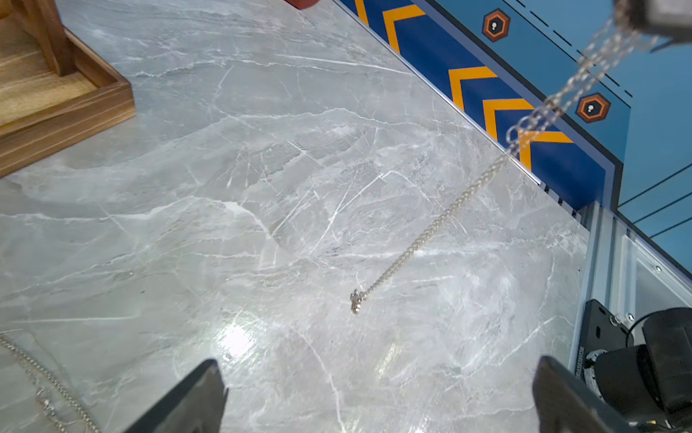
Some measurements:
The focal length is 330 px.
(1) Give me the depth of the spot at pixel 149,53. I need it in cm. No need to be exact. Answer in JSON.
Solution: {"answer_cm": 37}
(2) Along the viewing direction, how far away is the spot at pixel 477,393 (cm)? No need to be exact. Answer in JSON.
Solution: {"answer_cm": 31}
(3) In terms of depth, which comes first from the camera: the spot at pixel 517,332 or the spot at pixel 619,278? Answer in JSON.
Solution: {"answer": "spot at pixel 517,332"}
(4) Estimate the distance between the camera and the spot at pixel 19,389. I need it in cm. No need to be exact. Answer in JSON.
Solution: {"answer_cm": 23}
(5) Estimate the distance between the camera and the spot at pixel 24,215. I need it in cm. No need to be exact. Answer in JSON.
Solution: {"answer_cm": 27}
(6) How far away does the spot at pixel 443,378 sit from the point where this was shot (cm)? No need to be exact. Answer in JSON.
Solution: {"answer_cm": 31}
